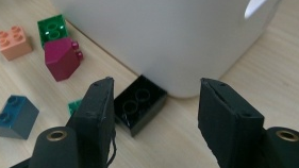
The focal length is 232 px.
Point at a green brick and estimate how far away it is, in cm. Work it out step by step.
Location: (52, 29)
Edge pixels: (40, 34), (65, 25)
Size in the image = sqrt((65 - 40)**2 + (34 - 25)**2) = 27 px
Actual size ~ 3.1 cm
Distance from the camera = focal length * actual size / size in the image = 232 * 3.1 / 27 = 26.6 cm
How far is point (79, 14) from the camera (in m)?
0.248
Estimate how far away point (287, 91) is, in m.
0.222
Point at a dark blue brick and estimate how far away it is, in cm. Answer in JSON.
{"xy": [14, 116], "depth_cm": 20.1}
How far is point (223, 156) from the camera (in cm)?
7.8
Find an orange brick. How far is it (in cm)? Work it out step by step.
Location: (13, 43)
Edge pixels: (8, 30), (19, 56)
Size in the image = sqrt((19 - 8)**2 + (56 - 30)**2) = 28 px
Actual size ~ 3.4 cm
Distance from the camera = focal length * actual size / size in the image = 232 * 3.4 / 28 = 28.2 cm
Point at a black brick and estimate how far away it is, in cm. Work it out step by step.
Location: (140, 103)
Edge pixels: (120, 121), (156, 85)
Size in the image = sqrt((156 - 120)**2 + (121 - 85)**2) = 51 px
Actual size ~ 4.6 cm
Distance from the camera = focal length * actual size / size in the image = 232 * 4.6 / 51 = 20.9 cm
